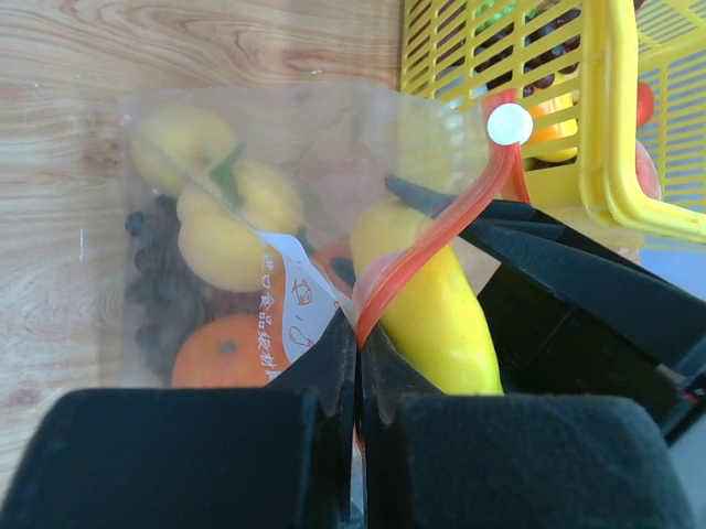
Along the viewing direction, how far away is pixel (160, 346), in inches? 12.1 in
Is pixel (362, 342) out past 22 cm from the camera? no
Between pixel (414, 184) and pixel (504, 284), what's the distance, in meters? 0.068 m
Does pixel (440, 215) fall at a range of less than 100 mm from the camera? no
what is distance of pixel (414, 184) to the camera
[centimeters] 17.1 cm
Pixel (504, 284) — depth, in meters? 0.201 m
